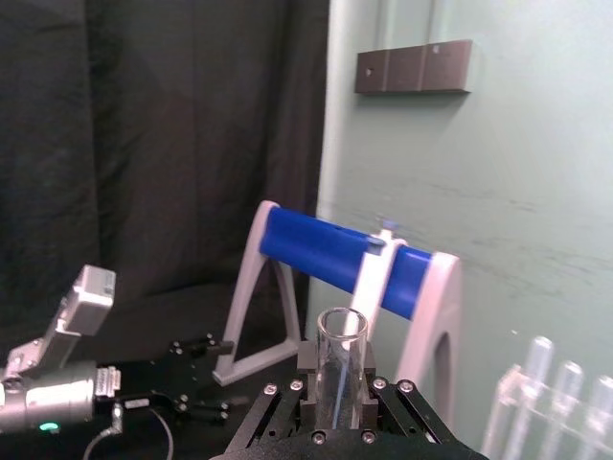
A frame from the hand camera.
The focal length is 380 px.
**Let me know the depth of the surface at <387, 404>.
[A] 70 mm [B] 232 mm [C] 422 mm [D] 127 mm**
D

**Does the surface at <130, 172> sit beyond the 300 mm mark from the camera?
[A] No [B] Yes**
B

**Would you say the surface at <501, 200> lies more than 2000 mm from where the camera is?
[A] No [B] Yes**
A

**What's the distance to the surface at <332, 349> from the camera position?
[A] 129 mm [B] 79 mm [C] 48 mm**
A

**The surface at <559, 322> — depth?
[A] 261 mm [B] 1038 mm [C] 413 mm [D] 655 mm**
D

